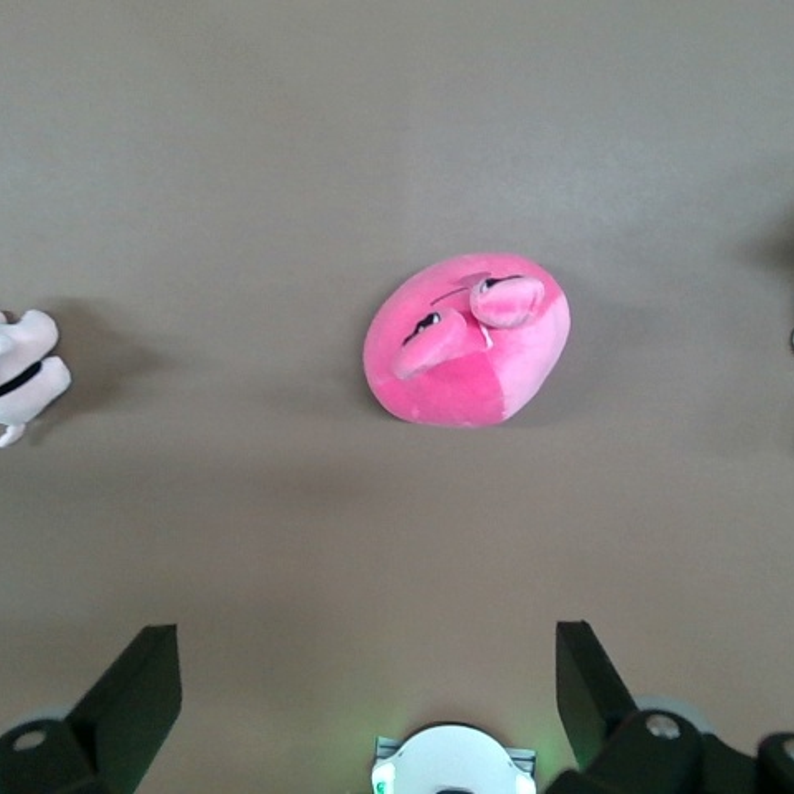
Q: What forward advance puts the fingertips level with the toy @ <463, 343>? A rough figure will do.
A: About 33 cm
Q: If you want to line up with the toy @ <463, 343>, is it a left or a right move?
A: Right
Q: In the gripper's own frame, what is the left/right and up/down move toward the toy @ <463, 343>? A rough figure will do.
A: 5 cm right, then 6 cm up
